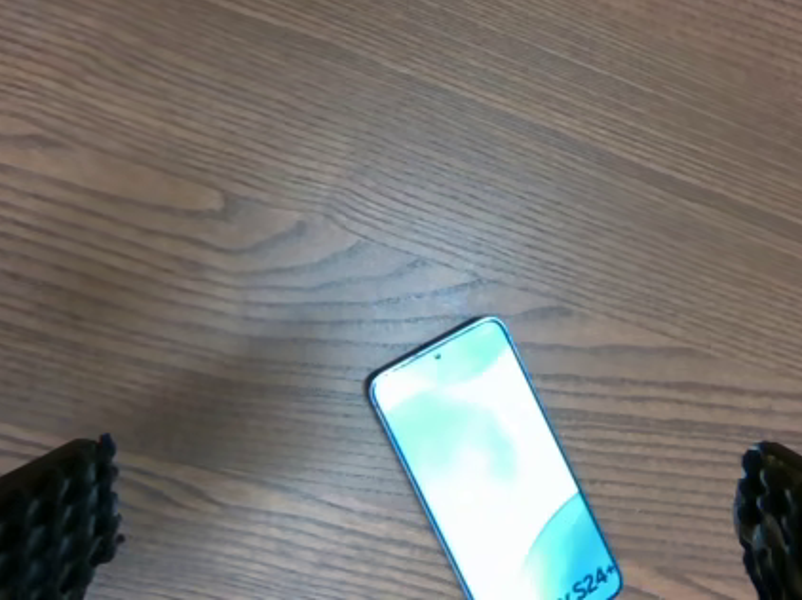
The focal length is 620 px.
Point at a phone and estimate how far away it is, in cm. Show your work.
Location: (455, 401)
Edges: (428, 513), (562, 450)
Size in the image = √((562 − 428)² + (513 − 450)²) = 148 px
Real size ≈ 7.3 cm
Distance = focal length × real size ÷ size in the image = 620 × 7.3 ÷ 148 = 30.6 cm
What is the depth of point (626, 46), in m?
0.35
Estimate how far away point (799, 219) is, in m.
0.37
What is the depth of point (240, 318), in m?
0.29
